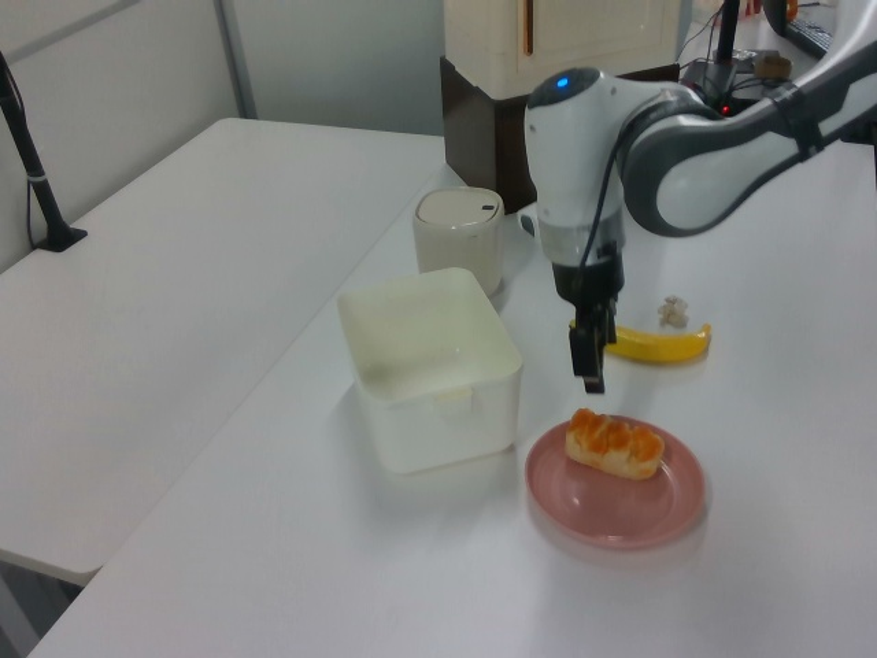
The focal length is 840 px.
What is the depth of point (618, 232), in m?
0.85
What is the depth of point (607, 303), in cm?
93.5
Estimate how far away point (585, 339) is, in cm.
87.7
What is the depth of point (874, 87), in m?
0.69
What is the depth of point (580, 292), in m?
0.88
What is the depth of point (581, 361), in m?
0.92
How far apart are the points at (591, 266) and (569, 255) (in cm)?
3.3
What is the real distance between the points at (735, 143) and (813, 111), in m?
0.07
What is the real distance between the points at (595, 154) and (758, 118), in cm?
14.9
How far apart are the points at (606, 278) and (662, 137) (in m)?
0.19
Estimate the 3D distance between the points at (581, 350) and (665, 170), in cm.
24.4
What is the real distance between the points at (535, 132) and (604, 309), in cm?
22.7
